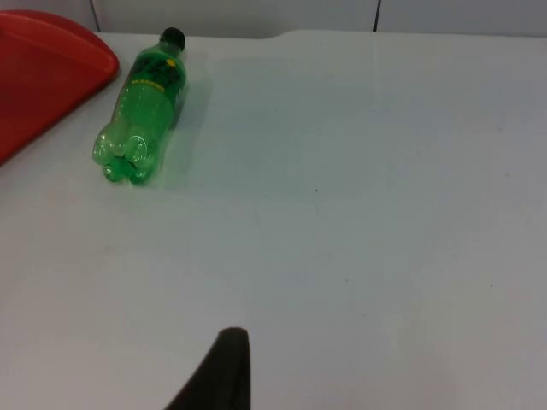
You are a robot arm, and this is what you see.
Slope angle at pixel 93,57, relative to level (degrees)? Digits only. 58
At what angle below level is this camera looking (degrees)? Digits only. 48
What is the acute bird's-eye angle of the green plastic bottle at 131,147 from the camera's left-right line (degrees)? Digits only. 78
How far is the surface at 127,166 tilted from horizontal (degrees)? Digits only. 87
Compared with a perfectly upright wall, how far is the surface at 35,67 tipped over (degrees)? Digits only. 89
